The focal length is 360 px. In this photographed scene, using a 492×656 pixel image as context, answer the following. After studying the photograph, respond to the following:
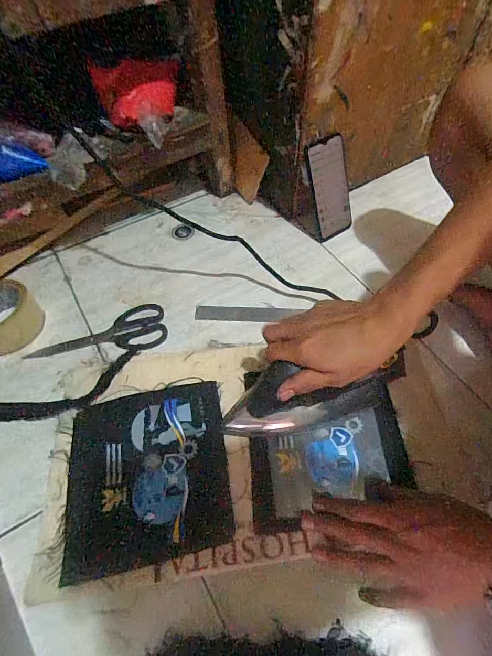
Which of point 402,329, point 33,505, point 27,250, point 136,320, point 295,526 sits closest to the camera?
point 402,329

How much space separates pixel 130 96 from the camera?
51.1 cm

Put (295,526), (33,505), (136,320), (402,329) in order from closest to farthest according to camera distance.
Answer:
(402,329) → (295,526) → (33,505) → (136,320)

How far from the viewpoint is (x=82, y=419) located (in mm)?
445

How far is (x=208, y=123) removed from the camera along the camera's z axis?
565 millimetres

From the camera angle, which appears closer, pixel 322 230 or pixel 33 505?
pixel 33 505

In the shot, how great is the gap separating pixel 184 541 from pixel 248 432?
12.5 cm

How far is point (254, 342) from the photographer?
500 millimetres

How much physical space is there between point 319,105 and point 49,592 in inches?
25.62

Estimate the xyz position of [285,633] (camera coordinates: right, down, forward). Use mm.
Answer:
(38, 284, 333)

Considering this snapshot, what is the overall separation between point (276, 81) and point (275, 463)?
0.498m

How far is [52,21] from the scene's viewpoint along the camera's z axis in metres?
0.414

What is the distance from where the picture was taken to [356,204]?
2.127ft

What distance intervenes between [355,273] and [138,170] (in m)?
0.383

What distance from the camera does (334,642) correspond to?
0.327 m

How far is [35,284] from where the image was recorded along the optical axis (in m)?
0.583

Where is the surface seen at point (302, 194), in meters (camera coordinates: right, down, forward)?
(0.097, -0.221, 0.593)

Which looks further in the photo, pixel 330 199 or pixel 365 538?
pixel 330 199

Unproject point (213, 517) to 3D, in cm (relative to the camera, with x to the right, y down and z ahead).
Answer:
(-3.2, 19.5, 37.4)

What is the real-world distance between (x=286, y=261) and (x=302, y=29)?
0.963 feet

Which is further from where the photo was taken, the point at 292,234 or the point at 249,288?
the point at 292,234

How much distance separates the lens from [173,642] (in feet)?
1.091

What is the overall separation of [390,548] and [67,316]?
502 millimetres
